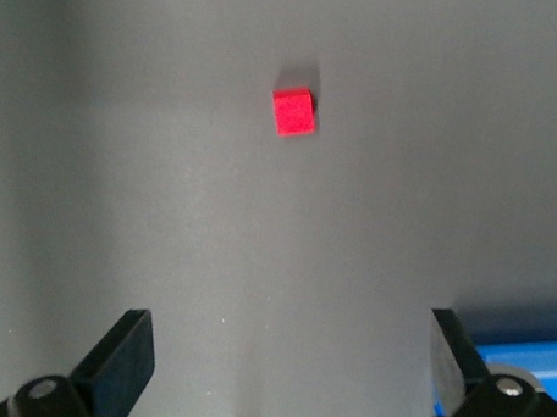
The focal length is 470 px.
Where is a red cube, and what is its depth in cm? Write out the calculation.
Location: (294, 120)
Edge pixels: (291, 89), (296, 134)
Size in pixels = sqrt((296 - 291)^2 + (134 - 89)^2) = 45 px
True size ≈ 4.5 cm
Depth = focal length * true size / size in pixels = 470 * 4.5 / 45 = 47.0 cm
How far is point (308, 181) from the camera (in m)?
0.52
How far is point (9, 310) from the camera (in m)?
0.55
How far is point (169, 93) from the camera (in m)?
0.47
